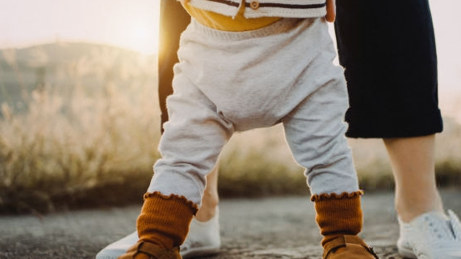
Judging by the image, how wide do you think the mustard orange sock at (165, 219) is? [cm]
Around 7.8 cm across.

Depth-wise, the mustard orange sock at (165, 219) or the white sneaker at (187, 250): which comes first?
The mustard orange sock is closer to the camera.

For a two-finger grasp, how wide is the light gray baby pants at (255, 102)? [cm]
My estimate is 24.5 cm.

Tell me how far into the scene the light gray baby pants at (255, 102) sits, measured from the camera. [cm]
I'd estimate 91.2 cm.

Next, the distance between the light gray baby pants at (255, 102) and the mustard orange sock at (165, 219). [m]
Looks like 0.200 m.

